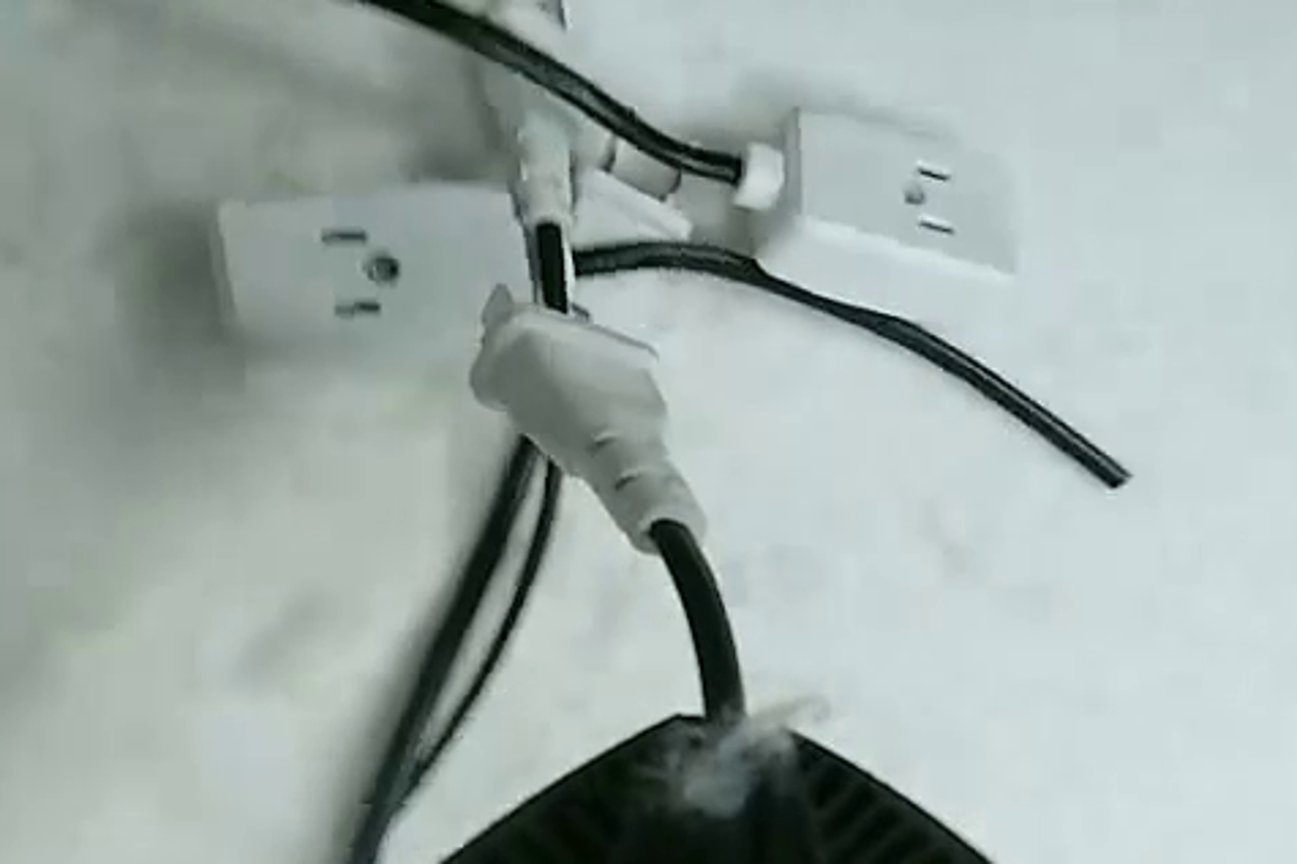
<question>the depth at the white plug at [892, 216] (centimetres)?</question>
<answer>That's 24.9 cm.</answer>
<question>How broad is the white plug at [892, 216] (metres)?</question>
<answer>Looks like 0.037 m.</answer>
